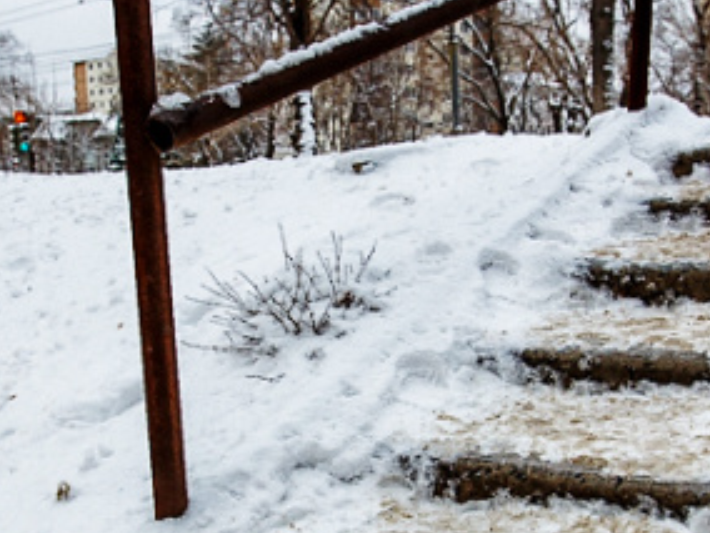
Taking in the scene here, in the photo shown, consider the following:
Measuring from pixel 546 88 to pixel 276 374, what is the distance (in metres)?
25.5

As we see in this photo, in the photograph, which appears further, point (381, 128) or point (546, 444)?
point (381, 128)

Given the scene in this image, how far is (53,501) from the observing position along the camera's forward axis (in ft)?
7.37

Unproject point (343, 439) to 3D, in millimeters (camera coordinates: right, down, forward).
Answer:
(-18, 453, 2175)

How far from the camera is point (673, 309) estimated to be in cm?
249

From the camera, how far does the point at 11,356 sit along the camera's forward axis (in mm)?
3356

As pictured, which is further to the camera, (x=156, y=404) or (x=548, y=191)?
(x=548, y=191)

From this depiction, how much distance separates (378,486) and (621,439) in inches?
24.6

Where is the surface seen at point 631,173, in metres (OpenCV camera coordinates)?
(1.20, -0.41, 3.42)

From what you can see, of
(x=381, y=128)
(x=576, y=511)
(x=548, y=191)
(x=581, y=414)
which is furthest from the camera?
(x=381, y=128)

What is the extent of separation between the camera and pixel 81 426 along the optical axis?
264cm

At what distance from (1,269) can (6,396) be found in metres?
1.51

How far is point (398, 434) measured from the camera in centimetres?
216

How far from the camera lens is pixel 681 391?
81.6 inches

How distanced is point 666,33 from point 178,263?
26.7 metres

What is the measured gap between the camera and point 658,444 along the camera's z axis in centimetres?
185

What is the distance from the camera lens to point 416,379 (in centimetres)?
242

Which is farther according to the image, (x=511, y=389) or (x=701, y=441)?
(x=511, y=389)

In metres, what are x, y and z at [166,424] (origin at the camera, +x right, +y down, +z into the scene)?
(-0.41, 0.36, 1.96)

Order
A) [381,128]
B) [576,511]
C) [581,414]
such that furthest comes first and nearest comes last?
[381,128]
[581,414]
[576,511]

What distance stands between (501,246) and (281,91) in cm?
121

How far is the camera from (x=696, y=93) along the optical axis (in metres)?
26.6

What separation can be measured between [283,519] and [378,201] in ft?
6.70
